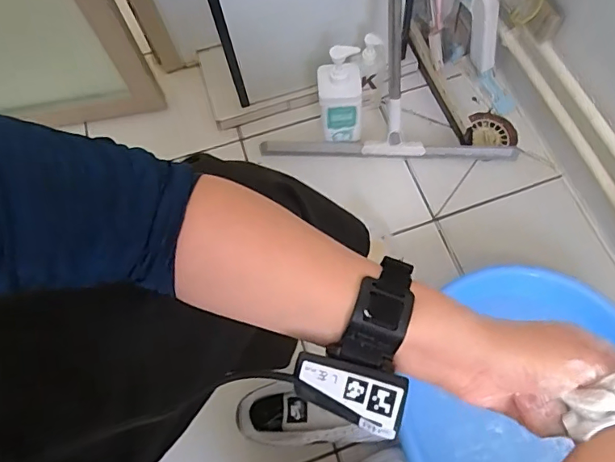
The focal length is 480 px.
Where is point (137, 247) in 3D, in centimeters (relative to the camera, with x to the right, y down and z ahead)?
(-9.4, 0.9, 27.9)

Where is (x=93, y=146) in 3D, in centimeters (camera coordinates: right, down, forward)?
(-11.9, -4.8, 27.8)

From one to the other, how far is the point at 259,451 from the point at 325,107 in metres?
0.58

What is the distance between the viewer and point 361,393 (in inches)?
11.38

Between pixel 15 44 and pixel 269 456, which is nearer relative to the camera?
pixel 269 456

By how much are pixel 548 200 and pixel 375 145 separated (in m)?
0.34

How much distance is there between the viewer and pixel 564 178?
2.924 ft

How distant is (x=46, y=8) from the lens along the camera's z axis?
0.83m

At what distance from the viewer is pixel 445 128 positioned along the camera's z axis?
980 millimetres

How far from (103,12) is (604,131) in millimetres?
964

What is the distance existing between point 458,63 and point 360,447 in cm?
78.0

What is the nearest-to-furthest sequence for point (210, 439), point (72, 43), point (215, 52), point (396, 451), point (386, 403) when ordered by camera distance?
point (386, 403) < point (396, 451) < point (210, 439) < point (72, 43) < point (215, 52)

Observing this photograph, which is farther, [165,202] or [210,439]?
[210,439]

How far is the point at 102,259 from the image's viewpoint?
26.6 cm

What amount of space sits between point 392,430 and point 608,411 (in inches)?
5.08

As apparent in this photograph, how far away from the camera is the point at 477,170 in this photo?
3.028 ft

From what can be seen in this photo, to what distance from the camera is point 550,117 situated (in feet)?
3.06

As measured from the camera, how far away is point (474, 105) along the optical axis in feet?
3.20

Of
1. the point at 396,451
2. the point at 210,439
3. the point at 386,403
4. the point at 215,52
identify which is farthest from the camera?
the point at 215,52

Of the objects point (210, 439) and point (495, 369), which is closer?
point (495, 369)

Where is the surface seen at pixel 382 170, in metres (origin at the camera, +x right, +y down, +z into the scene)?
(0.147, -0.120, 0.936)

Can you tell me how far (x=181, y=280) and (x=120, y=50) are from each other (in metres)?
0.82

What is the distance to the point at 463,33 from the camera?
3.161ft
